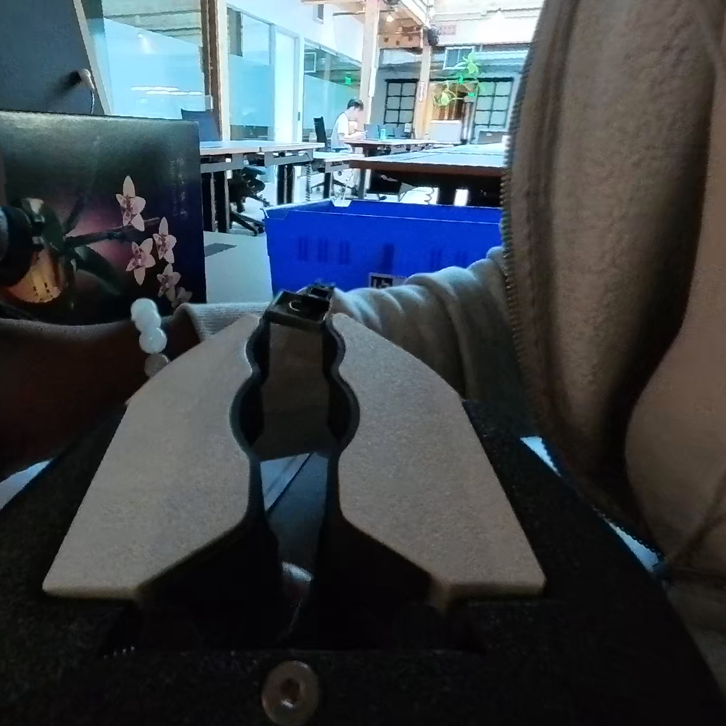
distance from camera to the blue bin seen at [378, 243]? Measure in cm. Roughly 48.6 cm.
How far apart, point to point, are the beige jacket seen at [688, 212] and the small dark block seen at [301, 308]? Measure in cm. That's roughly 13.4 cm.
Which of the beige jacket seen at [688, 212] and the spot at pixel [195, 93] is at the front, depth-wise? The beige jacket seen at [688, 212].
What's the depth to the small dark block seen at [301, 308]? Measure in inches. The depth is 5.4 in.
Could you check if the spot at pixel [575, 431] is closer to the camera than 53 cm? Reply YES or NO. YES.
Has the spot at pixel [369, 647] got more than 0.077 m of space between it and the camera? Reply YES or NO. YES.
